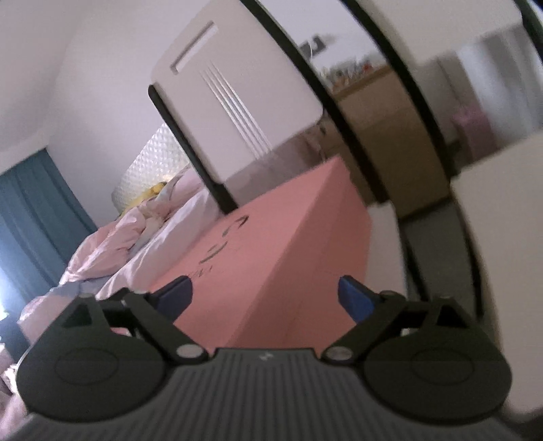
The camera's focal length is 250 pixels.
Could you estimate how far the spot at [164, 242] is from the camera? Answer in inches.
19 in.
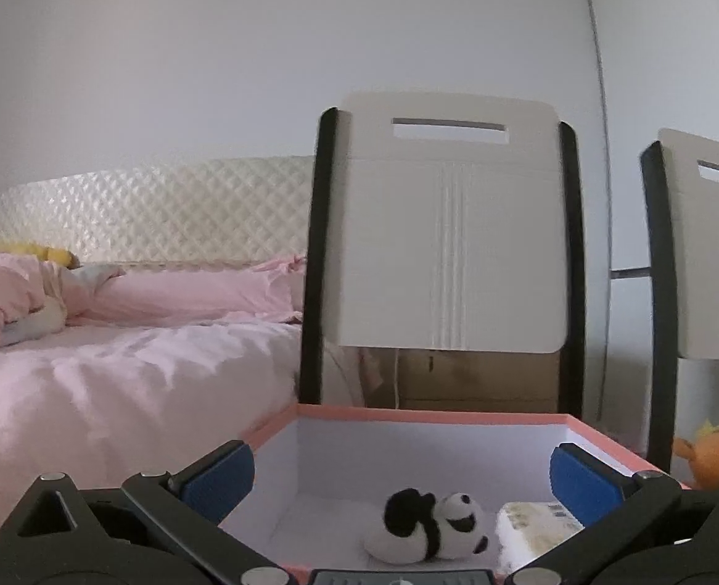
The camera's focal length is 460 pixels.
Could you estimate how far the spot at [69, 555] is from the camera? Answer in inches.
2 in.
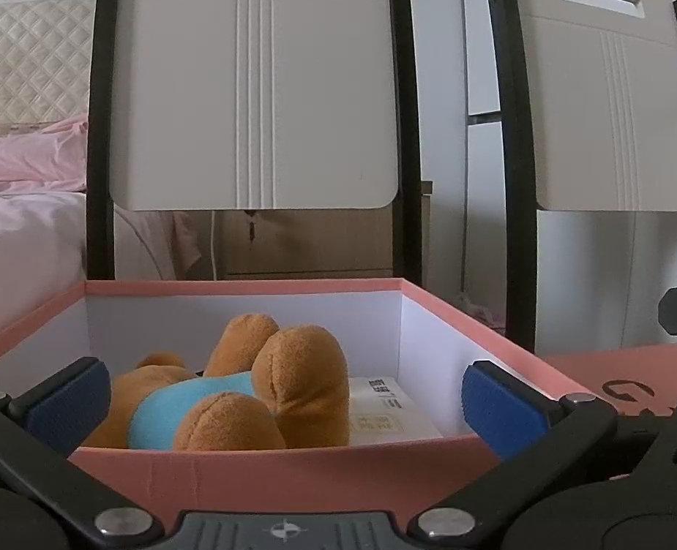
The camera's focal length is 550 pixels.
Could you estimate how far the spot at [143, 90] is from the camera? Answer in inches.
20 in.
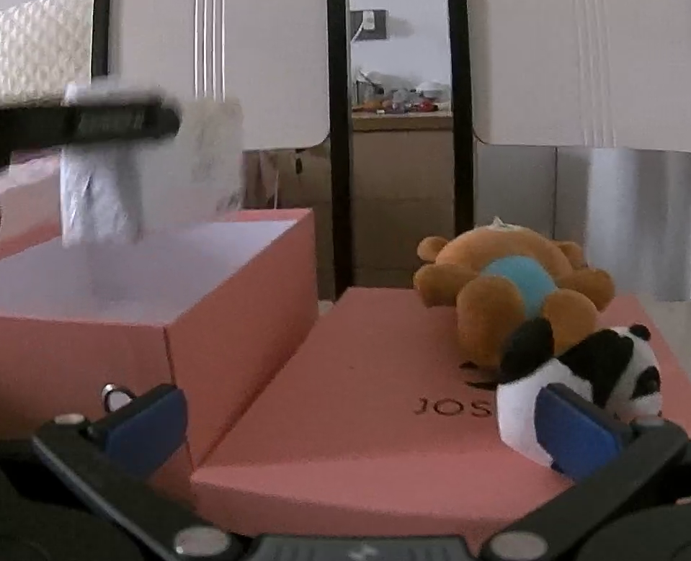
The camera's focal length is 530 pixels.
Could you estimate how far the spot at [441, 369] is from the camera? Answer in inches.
15 in.
